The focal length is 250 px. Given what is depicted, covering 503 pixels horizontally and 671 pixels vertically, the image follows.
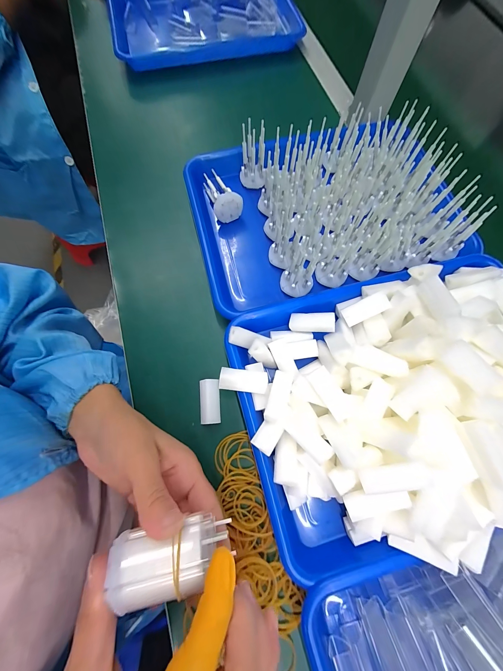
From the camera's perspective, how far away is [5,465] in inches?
6.46

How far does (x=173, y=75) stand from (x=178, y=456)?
0.621 m

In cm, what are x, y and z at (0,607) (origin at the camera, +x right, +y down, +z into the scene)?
(-15.7, 17.0, 15.5)

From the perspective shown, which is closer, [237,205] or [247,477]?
[247,477]

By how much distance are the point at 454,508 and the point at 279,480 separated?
0.124 metres

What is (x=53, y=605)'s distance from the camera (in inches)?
7.12

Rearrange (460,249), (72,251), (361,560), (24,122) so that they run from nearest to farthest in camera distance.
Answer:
(361,560)
(460,249)
(24,122)
(72,251)

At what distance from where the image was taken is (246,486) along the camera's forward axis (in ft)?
0.790

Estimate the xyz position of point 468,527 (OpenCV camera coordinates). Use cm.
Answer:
(14.9, 13.2, 17.1)

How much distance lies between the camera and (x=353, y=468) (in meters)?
0.189

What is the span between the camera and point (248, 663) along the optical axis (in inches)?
4.75

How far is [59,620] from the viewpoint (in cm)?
18.4

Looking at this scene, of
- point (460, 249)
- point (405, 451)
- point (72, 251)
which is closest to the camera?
point (405, 451)

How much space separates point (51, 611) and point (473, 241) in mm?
533

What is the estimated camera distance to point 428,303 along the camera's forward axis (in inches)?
9.52

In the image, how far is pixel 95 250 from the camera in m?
1.107

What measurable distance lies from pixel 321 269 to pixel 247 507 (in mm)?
269

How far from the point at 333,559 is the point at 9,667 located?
22.8 centimetres

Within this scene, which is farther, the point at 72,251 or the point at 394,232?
the point at 72,251

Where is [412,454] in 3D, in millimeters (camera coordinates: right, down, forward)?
(111, 82, 171)

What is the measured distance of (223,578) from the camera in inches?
5.33

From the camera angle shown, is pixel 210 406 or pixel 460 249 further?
pixel 460 249

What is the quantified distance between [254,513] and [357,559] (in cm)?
9.3
